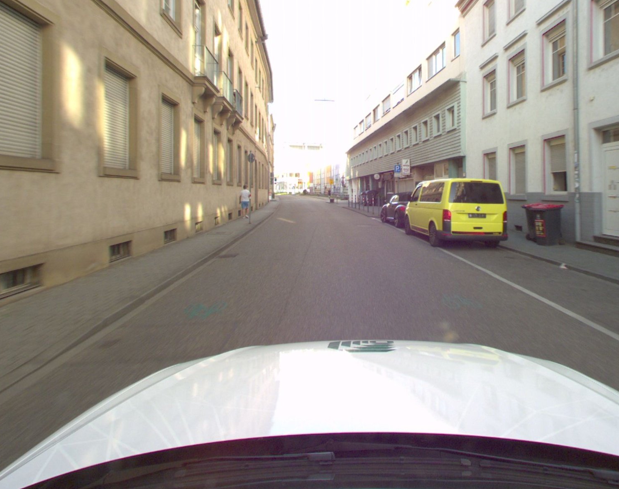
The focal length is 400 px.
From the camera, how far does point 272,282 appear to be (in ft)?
23.0

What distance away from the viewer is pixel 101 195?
26.1ft

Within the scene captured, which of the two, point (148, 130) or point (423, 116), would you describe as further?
point (423, 116)

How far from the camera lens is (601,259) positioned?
792 cm

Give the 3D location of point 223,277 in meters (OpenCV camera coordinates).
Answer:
(-1.49, 0.55, 7.64)

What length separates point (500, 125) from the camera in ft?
44.7

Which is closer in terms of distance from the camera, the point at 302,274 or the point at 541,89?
the point at 302,274

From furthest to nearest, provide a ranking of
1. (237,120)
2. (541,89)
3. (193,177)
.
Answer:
1. (237,120)
2. (193,177)
3. (541,89)

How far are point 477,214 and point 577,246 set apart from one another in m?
2.47

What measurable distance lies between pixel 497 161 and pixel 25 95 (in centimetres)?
1364

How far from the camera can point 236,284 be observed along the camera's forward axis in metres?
7.03

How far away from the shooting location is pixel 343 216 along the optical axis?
2355 centimetres

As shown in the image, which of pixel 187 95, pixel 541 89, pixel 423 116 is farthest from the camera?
pixel 423 116

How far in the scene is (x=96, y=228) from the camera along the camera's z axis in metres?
7.85

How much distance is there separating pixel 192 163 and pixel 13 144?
7.44 metres

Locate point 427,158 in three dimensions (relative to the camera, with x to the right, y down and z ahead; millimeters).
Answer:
(6717, -4757, 21618)

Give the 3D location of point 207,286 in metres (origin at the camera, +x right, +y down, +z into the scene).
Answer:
(-1.62, 0.64, 7.05)

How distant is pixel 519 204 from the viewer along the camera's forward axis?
41.6 ft

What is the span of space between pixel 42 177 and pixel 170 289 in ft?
8.01

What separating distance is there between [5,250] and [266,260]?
4.59 metres

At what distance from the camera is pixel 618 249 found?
7922mm

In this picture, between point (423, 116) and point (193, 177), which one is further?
point (423, 116)

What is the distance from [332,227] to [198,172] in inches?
214
